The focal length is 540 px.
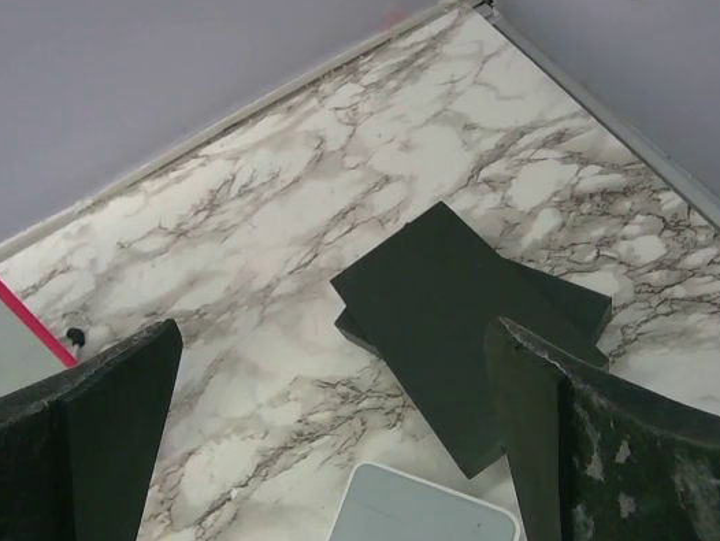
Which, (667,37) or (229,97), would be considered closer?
(667,37)

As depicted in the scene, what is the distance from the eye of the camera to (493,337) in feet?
0.461

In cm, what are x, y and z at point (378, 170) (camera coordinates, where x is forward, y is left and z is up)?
(49.9, -1.7, 9.3)

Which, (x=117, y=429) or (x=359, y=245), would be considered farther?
(x=359, y=245)

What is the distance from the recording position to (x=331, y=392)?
39.4 centimetres

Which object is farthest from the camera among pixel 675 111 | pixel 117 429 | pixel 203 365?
pixel 203 365

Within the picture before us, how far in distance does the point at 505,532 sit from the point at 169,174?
50.8 centimetres

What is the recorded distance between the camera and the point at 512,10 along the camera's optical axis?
1.854 feet

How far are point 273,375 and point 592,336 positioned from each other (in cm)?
23.2

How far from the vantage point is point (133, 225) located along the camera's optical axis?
0.586m

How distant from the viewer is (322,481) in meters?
0.360

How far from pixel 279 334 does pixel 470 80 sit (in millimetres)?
306

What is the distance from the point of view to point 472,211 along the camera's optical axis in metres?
0.436

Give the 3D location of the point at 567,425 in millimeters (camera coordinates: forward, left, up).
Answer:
(92, -35, -26)

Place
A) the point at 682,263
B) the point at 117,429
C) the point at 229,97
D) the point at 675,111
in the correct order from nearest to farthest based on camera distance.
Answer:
1. the point at 117,429
2. the point at 682,263
3. the point at 675,111
4. the point at 229,97

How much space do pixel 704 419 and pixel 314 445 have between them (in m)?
0.319

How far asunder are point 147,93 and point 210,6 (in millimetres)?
122

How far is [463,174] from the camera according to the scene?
461 millimetres

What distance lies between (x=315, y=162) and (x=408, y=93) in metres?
0.118

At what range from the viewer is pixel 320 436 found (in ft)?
1.240

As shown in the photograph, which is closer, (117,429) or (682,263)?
(117,429)

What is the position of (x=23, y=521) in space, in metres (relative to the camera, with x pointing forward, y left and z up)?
(0.079, 0.051, -0.038)

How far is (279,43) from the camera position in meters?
0.601
